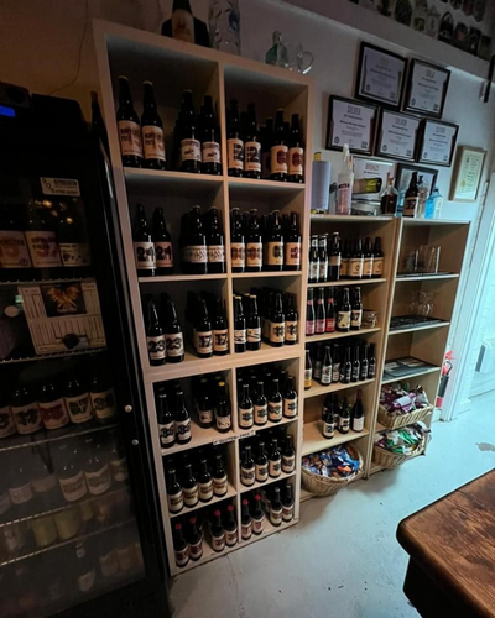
To grasp the dark bottle with white label at pixel x=128, y=126, the gripper must open about 0.067 m.
The depth of the dark bottle with white label at pixel x=128, y=126 is 0.949 m.
Tip to tip, the dark bottle with white label at pixel x=128, y=126 measures about 0.284 m.
